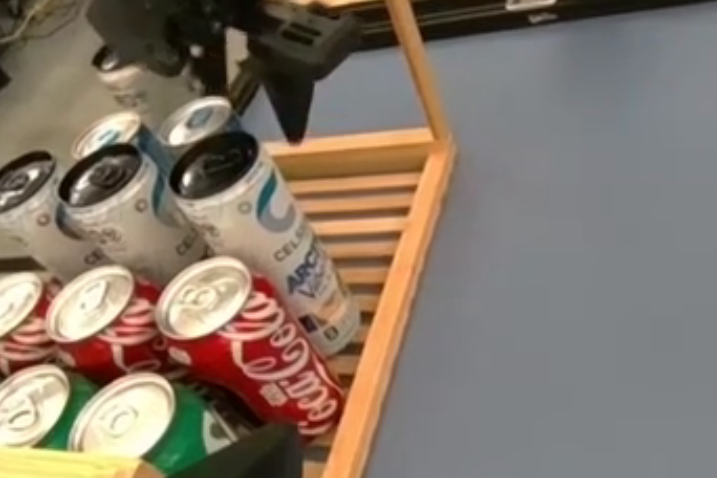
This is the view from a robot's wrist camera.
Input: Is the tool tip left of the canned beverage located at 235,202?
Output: no
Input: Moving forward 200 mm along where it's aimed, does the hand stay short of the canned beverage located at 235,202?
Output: yes
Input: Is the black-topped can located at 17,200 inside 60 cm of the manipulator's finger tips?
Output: yes
